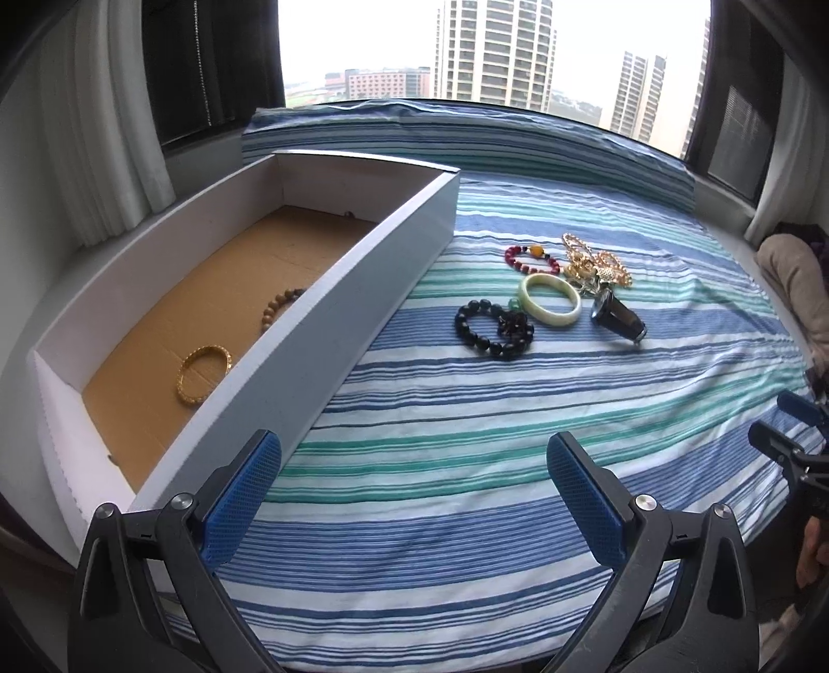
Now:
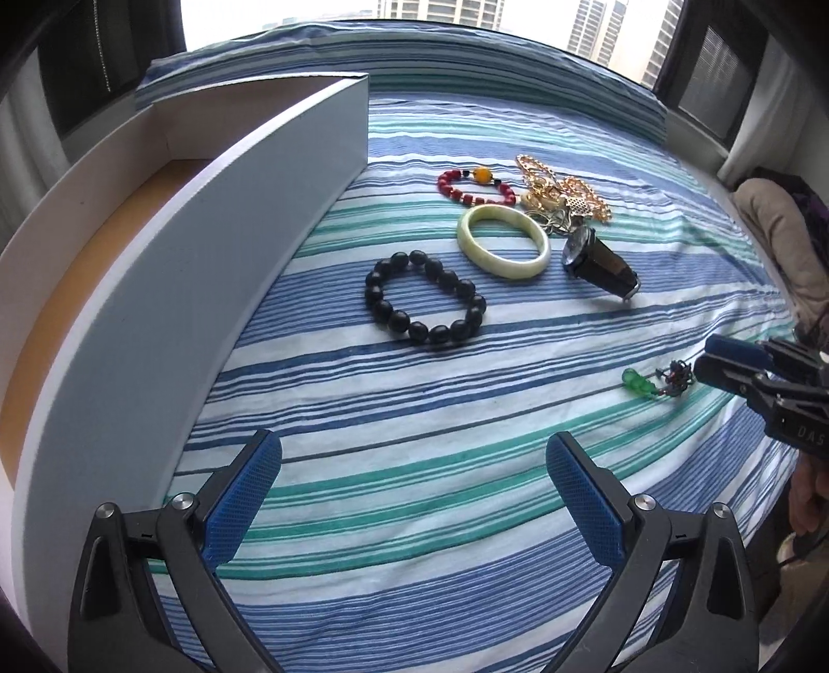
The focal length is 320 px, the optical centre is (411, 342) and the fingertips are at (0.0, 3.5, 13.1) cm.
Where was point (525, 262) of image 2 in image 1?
[563, 314]
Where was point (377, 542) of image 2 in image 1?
[460, 478]
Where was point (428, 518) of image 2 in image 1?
[494, 465]
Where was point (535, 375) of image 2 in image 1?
[566, 386]
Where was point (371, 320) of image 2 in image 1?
[462, 343]
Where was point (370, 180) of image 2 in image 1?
[456, 249]
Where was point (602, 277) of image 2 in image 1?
[618, 326]
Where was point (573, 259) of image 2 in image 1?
[596, 313]
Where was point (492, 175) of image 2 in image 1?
[544, 250]
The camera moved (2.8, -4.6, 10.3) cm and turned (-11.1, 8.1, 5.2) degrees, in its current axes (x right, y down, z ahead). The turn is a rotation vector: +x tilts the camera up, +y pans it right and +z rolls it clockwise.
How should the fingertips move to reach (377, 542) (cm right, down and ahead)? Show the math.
Match in image 1: (460, 478)
Lens distortion: too large to triangulate
Estimated depth ~ 13.7 cm
Right of the camera ~ -1.7 cm
Down from the camera ~ 10.0 cm
From the fingertips = (right, down, depth) - fingertips = (-1.7, 10.0, 13.7) - (0.0, 3.5, 13.1) = (-1.7, 6.5, 0.6) cm
Between the fingers? no
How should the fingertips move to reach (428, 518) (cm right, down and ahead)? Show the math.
Match in image 1: (494, 465)
Lens distortion: large, but it mostly cancels out here
Corrected for the turn = (494, 465) rotated by (11.1, -8.1, -5.2) degrees = (451, 390)
Disparity in y = 390 - 518 = -128 px
Pixels from centre = 390 - 342 = 48 px
Depth = (focal length * move down - pixels from centre * move ahead) / disparity = (320 * (-4.6) - 48 * 10.3) / (-128) = (-1472 - 494.4) / (-128) = -1966.4 / (-128) = 15.4 cm
Right of the camera ~ 0.9 cm
Down from the camera ~ 9.5 cm
From the fingertips = (right, down, depth) - fingertips = (0.9, 9.5, 15.4) - (0.0, 3.5, 13.1) = (0.9, 6.0, 2.3) cm
Between the fingers? no
